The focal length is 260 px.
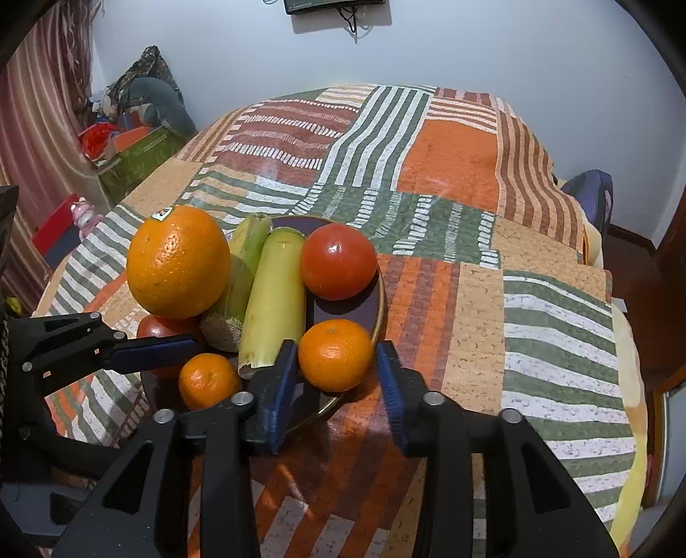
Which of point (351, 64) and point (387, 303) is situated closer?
point (387, 303)

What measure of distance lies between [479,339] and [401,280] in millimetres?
69

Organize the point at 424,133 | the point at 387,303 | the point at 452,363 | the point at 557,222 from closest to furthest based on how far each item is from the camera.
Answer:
the point at 452,363 → the point at 387,303 → the point at 557,222 → the point at 424,133

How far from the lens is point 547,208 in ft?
0.727

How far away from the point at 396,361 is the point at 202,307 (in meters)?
0.102

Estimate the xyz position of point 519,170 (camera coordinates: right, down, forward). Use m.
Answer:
(0.251, -0.156, 0.273)

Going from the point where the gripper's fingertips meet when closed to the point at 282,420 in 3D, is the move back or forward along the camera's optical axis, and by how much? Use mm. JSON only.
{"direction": "back", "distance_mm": 52}

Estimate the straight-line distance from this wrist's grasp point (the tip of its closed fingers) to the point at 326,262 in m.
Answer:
0.052

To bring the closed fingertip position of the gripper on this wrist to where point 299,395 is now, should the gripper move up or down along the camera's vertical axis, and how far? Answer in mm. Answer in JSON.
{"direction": "down", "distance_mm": 20}

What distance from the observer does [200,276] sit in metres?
0.120

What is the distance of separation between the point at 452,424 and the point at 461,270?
0.457 ft

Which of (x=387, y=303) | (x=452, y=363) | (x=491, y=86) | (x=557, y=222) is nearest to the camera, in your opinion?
(x=452, y=363)

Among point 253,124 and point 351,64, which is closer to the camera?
point 253,124

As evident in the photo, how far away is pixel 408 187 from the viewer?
27.0 centimetres

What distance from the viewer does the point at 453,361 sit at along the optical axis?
0.133 meters

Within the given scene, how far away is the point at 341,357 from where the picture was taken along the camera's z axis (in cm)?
11.1

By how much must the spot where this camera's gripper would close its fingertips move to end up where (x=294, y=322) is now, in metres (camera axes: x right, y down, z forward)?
(-0.023, -0.016, 0.010)

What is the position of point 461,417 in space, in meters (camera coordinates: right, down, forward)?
(0.036, 0.038, 0.063)

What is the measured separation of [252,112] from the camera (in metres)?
0.375

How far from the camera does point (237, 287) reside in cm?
15.9

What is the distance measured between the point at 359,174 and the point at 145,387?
0.306m

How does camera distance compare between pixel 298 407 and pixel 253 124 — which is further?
pixel 253 124

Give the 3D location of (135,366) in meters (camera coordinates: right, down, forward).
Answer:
(-0.109, 0.044, 0.108)

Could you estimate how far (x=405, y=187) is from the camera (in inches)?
10.69

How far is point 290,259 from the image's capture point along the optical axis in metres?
0.168

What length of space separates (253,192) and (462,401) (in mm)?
324

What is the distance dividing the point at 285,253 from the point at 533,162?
1.300ft
